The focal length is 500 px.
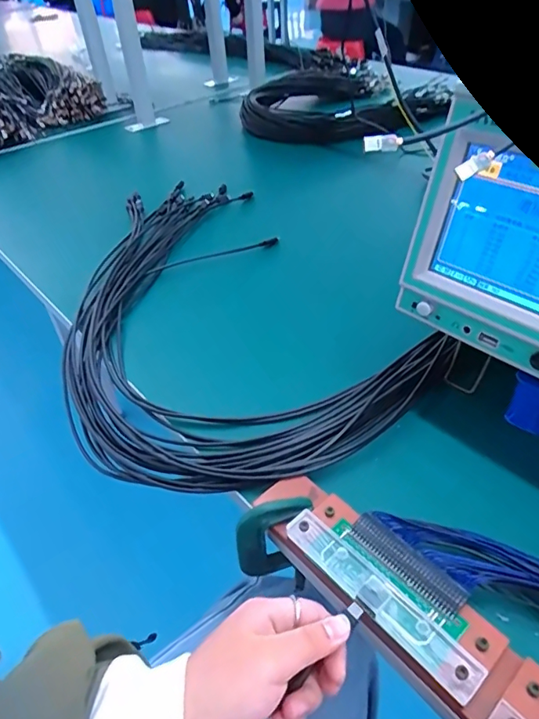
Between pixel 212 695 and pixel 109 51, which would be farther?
pixel 109 51

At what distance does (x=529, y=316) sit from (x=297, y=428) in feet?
0.647

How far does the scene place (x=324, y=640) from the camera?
0.946 feet

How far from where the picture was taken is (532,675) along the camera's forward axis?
278 millimetres

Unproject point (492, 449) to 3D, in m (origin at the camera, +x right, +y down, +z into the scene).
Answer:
(0.190, 0.077, 0.424)

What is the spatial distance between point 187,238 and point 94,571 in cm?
236.6

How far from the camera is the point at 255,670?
0.262 meters

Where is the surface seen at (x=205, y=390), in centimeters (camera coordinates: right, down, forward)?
(-7.7, 3.7, 59.8)

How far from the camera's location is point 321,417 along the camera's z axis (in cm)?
42.9

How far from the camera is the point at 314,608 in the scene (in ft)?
1.029

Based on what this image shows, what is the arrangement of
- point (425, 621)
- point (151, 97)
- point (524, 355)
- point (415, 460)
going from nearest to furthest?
point (425, 621)
point (524, 355)
point (415, 460)
point (151, 97)

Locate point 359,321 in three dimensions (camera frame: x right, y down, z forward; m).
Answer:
(0.123, -0.051, 0.674)

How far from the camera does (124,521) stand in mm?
2259

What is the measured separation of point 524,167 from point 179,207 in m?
0.535

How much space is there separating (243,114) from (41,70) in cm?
61.6

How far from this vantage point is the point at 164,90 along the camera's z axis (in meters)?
1.153

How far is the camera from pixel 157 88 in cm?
111.9

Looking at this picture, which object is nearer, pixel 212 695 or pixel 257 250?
pixel 212 695

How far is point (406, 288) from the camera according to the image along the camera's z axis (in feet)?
1.321

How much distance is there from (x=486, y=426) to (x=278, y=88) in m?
0.893

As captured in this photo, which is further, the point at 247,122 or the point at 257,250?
the point at 247,122

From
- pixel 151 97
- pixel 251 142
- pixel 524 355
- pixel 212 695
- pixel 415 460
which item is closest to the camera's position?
pixel 212 695

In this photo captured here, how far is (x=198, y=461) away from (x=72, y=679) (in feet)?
0.590
